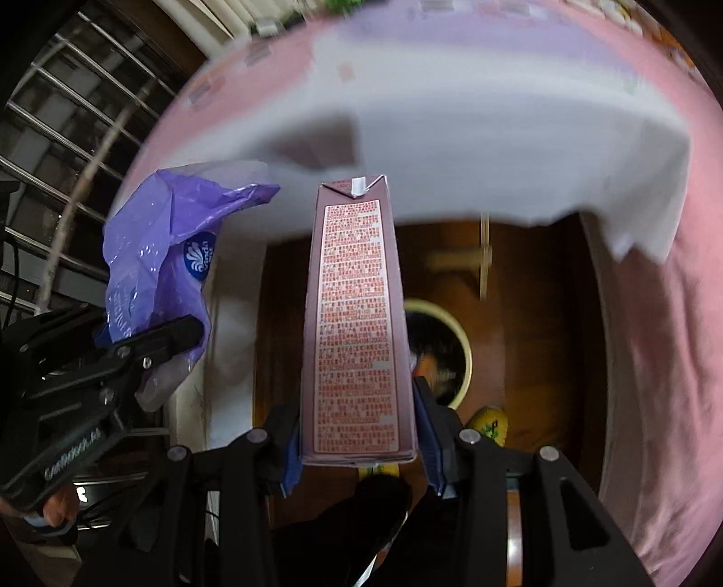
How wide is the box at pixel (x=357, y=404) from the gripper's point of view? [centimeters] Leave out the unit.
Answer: 3.6
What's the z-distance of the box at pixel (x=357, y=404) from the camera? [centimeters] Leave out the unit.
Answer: 8.4
